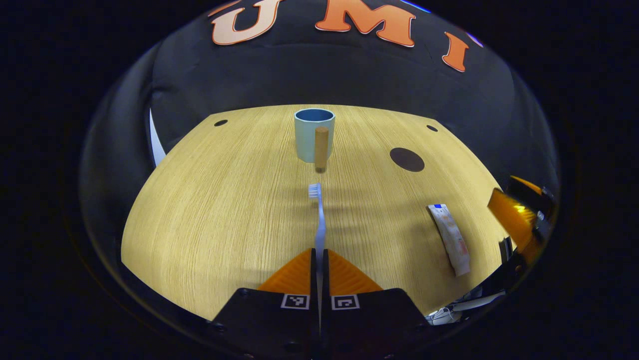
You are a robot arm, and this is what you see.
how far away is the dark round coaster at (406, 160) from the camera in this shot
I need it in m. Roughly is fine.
0.36 meters
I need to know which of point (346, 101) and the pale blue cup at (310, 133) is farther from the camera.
Point (346, 101)
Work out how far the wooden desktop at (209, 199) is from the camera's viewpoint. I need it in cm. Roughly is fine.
26 centimeters
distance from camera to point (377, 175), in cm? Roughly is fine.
32 centimeters
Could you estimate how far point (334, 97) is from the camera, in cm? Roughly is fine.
57 centimeters
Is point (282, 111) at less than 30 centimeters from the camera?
No
